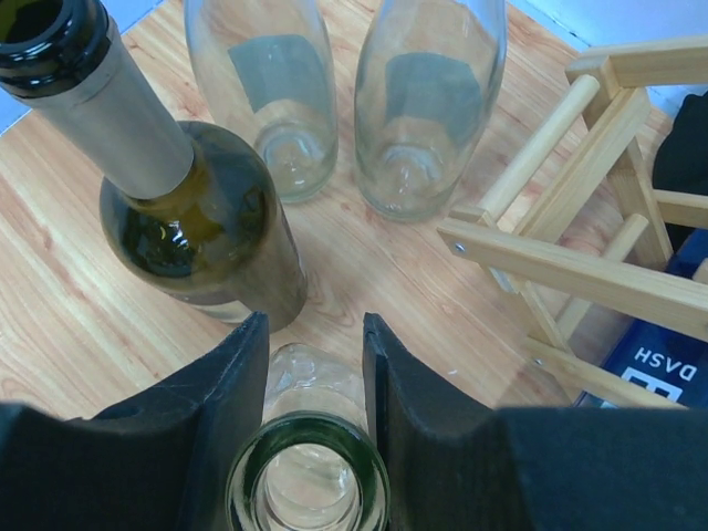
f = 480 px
- measured depth of the surface at [18, 227] (inches): 15.3
- the surface at [624, 142] to the surface at [18, 227] straight line (inches): 17.5
- 3D dist the surface at [509, 75] to the surface at [575, 398] (inches): 11.1
